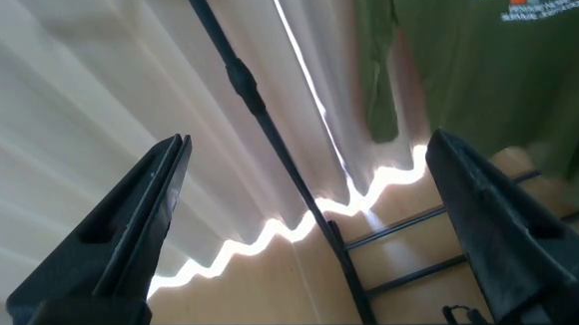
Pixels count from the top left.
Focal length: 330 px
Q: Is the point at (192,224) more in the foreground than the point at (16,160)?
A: no
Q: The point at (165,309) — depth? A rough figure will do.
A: approximately 1184 mm
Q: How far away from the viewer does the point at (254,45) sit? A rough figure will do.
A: approximately 679 mm
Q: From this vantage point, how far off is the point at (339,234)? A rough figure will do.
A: approximately 1105 mm
